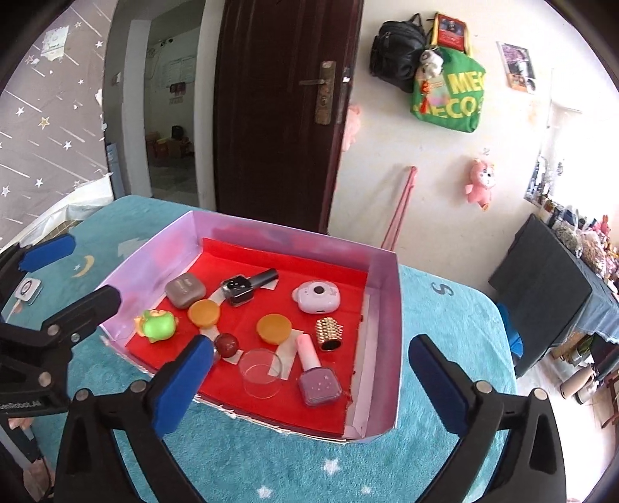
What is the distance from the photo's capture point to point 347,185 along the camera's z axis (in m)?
1.193

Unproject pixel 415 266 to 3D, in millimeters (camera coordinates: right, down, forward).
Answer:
(634, -12, 1333)

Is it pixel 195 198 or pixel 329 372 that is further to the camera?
pixel 195 198

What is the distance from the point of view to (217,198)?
1.401 metres

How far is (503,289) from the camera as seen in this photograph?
1.045 meters

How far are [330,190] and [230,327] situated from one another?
805 mm

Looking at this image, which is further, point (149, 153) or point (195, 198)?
point (149, 153)

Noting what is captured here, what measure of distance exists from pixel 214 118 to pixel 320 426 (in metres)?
1.449

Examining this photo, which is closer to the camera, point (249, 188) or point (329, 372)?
point (329, 372)

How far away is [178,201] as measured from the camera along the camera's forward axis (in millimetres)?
2140

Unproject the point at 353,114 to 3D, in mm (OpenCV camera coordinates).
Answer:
(199, -710, 913)

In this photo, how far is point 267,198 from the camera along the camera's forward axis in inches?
44.77

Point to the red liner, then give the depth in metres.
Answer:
[317, 271], 0.322 metres

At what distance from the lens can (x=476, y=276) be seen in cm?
123.3

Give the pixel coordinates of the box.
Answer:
(383, 309)

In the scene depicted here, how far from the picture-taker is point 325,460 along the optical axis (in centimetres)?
15.6

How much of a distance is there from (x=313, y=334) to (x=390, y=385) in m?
0.112

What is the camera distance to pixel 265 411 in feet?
0.613

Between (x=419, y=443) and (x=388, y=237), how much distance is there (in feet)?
3.826
